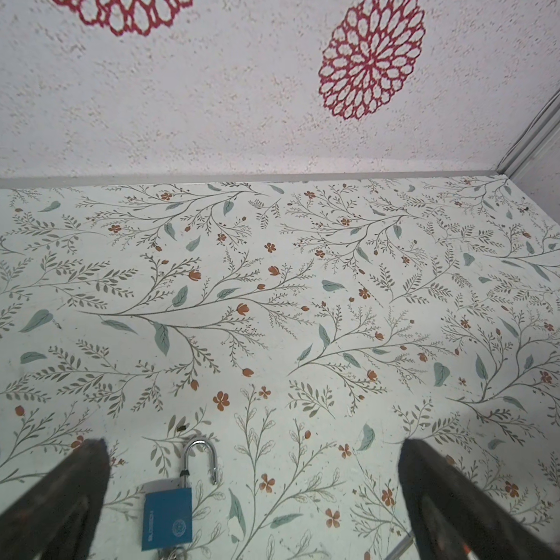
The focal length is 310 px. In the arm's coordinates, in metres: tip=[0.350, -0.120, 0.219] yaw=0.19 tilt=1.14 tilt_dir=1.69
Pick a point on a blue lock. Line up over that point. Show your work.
Blue lock: at (166, 516)
Where the gripper would land: (210, 513)
Offset right in the picture ~ -0.034 m
Offset up in the picture ~ -0.002 m
Picture right, in the arm's axes = (cos(yaw), sin(yaw)) = (cos(0.19), sin(0.19)) = (0.982, 0.189)
Picture up, in the arm's axes = (-sin(yaw), cos(yaw)) = (-0.189, 0.982)
Move = offset right * picture right + offset up * picture up = -0.034 * (0.982, 0.189) + (-0.002) * (-0.189, 0.982) = (-0.033, -0.008) m
New position = tip + move = (0.350, -0.120) + (-0.033, -0.008) = (0.317, -0.128) m
Length of the move = sqrt((-0.033)**2 + (-0.008)**2) = 0.034 m
Already lined up (within 0.02 m)? 0.034 >= 0.02, so no
